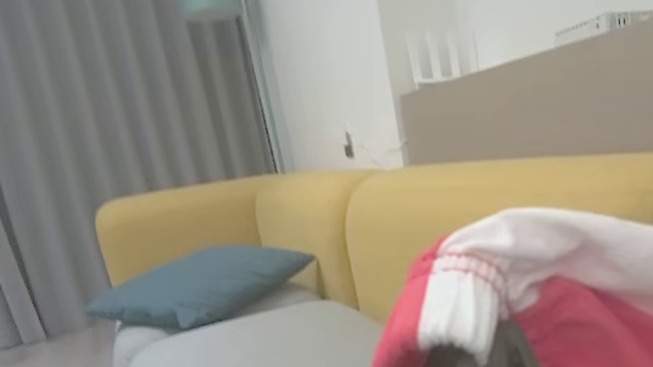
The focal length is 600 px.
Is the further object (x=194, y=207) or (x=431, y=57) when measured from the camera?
(x=194, y=207)

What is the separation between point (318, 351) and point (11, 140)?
2.90 m

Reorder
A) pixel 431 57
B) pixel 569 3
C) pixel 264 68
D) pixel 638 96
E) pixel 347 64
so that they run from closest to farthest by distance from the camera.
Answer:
pixel 638 96 < pixel 569 3 < pixel 431 57 < pixel 347 64 < pixel 264 68

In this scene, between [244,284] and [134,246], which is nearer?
[244,284]

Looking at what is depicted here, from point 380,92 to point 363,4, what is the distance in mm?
283

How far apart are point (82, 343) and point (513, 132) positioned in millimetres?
2632

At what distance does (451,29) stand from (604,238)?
2066 mm

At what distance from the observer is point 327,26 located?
2506mm

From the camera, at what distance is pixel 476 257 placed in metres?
0.10

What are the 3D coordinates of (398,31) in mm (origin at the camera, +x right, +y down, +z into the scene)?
(238, -483, 2006)

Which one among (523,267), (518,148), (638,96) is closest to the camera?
(523,267)

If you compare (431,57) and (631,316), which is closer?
(631,316)

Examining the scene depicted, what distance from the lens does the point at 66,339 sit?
3.42 m

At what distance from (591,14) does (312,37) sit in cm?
141.0

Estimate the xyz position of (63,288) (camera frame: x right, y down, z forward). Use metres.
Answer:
(-1.408, 0.592, 3.614)

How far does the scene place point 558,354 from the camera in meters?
0.10

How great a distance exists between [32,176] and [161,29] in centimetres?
105.3

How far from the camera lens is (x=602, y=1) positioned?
4.658 ft

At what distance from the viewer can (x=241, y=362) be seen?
1.23 m

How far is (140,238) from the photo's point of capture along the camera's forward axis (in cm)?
288.4

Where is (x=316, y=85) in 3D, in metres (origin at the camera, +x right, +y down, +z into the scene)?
(-0.029, -0.414, 2.777)

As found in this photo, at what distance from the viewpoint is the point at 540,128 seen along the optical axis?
1.29m

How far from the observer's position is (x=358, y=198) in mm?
1633
